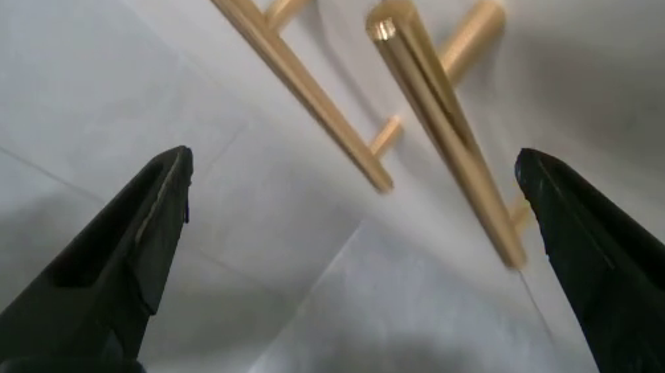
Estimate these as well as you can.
Query: camera to the point at (392, 274) distance pls
Give it in cm. Number only.
Result: 84.9
Query: How much distance separates the camera from the point at (372, 307)? Give it in cm. Number only.
Result: 84.6
Query: Between the point at (443, 308) and the point at (542, 359), which is nearer the lens?
Result: point at (542, 359)
Query: How far from the camera would you say the point at (400, 360) is? Give it in cm. Number only.
Result: 77.6
Query: For this image, determine the depth of the point at (412, 289). Give it in cm. Number only.
Result: 81.5
Query: quick q: the point at (437, 340) under 100 cm from the cam? True or false?
Result: True.
